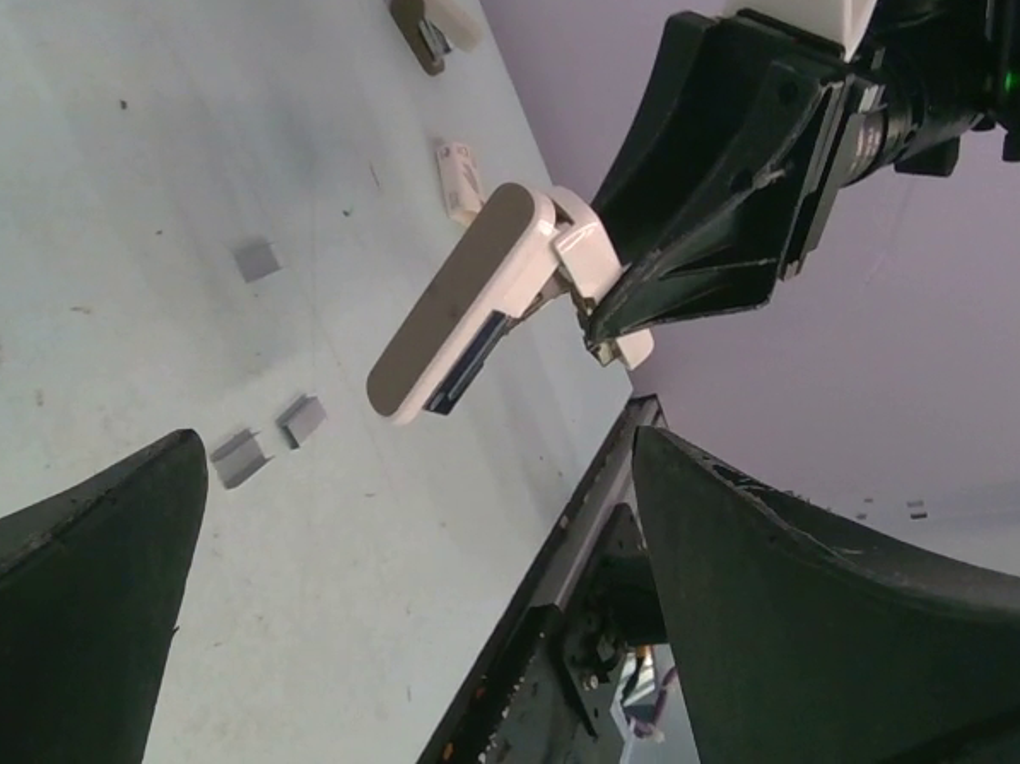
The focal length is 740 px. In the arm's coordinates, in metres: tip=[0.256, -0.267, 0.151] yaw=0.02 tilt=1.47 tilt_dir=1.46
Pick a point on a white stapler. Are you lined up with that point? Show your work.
White stapler: pixel (535, 255)
Spot straight below the gripper: (37, 557)
Offset right in the picture ≈ 0.082 m
Offset up in the picture ≈ 0.103 m
Picture right, in the arm's axes = (cos(yaw), sin(yaw)) = (cos(0.02), sin(0.02)) = (1.000, 0.020)
Picture up, in the arm's axes = (-sin(yaw), cos(yaw)) = (-0.020, 1.000)
Move = offset right * picture right + offset up * picture up = 0.082 * (1.000, 0.020) + 0.103 * (-0.020, 1.000) = (0.080, 0.105) m
Target = tip + move = (0.256, -0.267) + (0.080, 0.105) = (0.336, -0.162) m
Distance to move = sqrt(0.080^2 + 0.105^2) = 0.132 m
Lined up (within 0.02 m)? 0.132 >= 0.02, so no
